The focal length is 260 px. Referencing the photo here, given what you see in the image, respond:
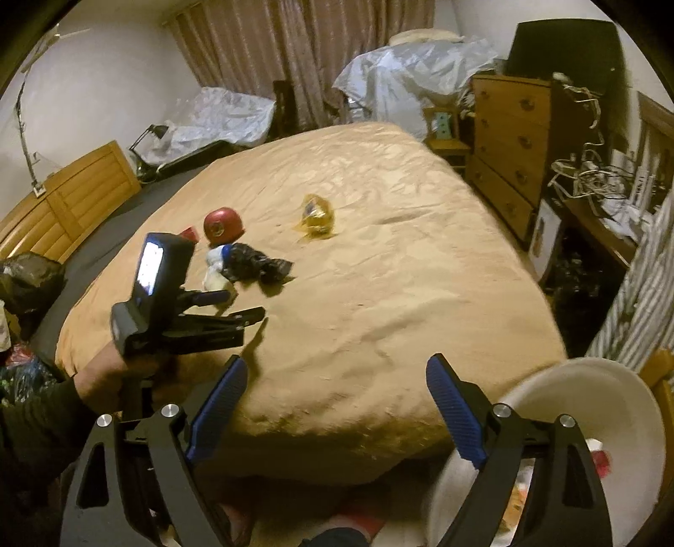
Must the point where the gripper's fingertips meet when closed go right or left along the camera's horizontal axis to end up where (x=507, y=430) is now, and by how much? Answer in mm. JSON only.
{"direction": "right", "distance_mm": 54}

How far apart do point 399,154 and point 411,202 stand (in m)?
0.315

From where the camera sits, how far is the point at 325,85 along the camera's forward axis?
1835mm

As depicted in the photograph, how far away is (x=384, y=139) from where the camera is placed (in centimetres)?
82.0

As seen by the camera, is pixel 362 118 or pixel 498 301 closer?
pixel 498 301

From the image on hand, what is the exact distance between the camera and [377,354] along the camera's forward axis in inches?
9.37

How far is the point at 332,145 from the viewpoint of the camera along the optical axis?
87.8cm

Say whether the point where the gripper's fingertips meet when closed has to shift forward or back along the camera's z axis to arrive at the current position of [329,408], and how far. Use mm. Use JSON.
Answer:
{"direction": "forward", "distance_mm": 87}

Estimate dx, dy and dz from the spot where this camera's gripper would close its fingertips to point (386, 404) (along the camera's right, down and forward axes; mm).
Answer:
(42, 69, 81)

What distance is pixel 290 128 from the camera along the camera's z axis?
6.574 feet

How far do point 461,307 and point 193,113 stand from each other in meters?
2.526

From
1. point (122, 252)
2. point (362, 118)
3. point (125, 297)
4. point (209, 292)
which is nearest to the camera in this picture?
point (209, 292)

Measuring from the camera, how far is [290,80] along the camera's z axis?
1.782 metres

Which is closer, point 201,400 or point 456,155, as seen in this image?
point 201,400

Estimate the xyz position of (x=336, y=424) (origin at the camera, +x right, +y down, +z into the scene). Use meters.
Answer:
(-0.001, 0.126, 0.210)

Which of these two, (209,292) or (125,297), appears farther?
(125,297)

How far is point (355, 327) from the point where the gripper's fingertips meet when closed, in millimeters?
137

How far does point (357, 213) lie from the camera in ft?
1.457

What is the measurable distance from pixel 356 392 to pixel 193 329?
157 millimetres

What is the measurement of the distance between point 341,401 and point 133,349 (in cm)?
18.7

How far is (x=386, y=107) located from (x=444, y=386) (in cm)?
189.5

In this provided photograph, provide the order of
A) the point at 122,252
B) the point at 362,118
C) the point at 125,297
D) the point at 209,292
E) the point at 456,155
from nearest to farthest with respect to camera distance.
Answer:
the point at 209,292 → the point at 125,297 → the point at 122,252 → the point at 456,155 → the point at 362,118

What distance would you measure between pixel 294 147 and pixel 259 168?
243 millimetres

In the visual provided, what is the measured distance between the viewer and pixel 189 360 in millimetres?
274

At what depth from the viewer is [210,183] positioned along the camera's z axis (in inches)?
35.64

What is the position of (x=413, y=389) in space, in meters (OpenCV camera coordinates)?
(0.067, 0.093, 0.212)

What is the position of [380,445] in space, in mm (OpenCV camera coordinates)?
(41, 157, 217)
